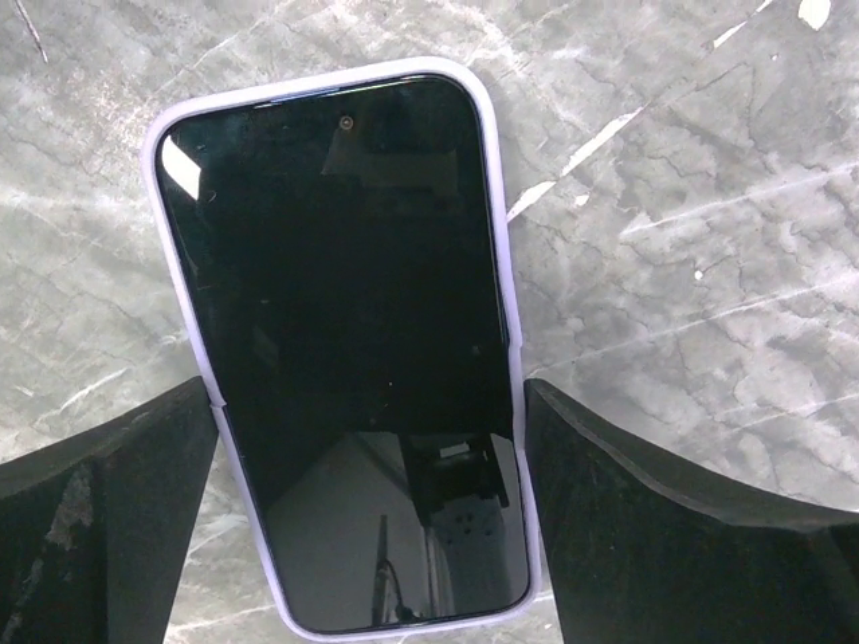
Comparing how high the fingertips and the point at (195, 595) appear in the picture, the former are higher.
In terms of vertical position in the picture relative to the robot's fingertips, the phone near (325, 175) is further up.
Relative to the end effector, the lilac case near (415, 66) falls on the right.
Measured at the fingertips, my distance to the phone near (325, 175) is 55 mm.
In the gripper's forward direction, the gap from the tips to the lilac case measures 38 mm.
